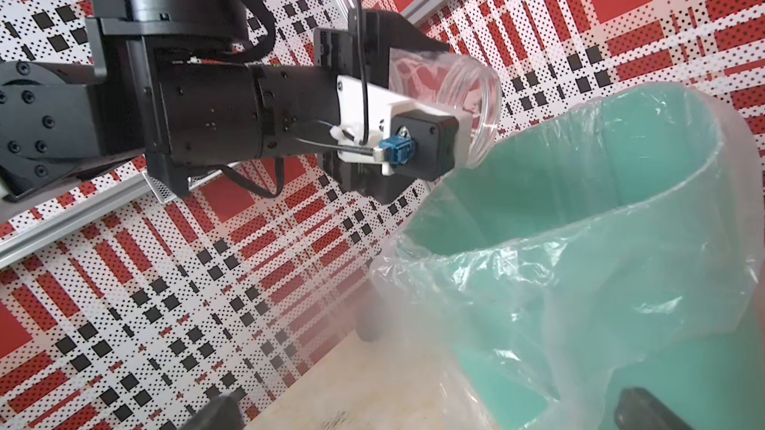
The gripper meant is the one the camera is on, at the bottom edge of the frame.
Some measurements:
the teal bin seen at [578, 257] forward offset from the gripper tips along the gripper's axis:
0.09 meters.
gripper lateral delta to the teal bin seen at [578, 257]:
Right by 0.07 meters.
